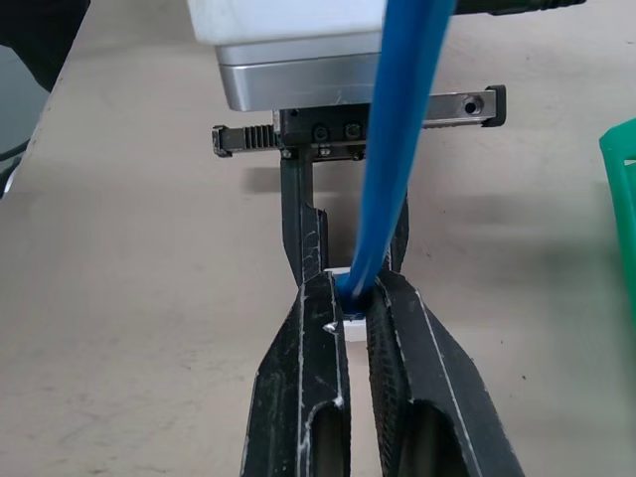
### how far away is pixel (x=493, y=236) from the camera in this shot
16.5cm.

### I need to know: is pixel (x=340, y=289) nearer the camera than pixel (x=523, y=267) is? (Y/N)
Y.

### How far from the camera would you say pixel (x=557, y=322) is?
15.2cm.

### Which is farther out, pixel (x=413, y=384) or pixel (x=480, y=265)?
Pixel (x=480, y=265).

